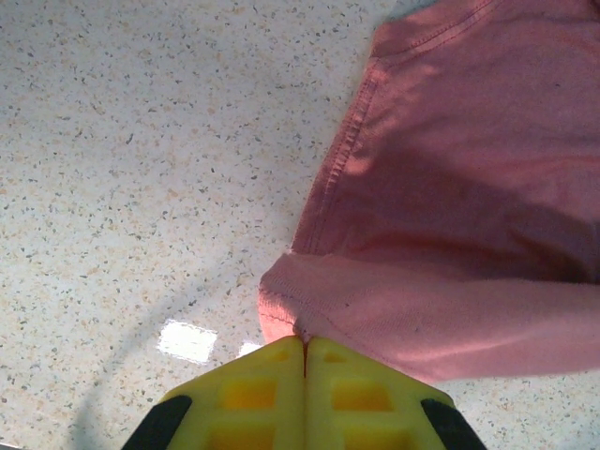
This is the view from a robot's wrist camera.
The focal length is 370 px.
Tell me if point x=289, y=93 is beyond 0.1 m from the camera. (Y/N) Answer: Y
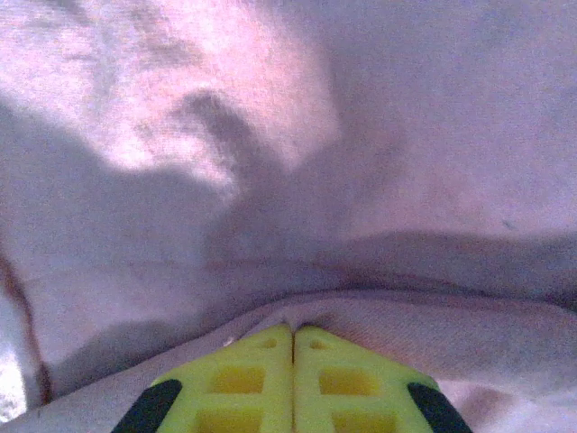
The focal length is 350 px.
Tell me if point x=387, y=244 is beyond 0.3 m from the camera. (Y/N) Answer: N
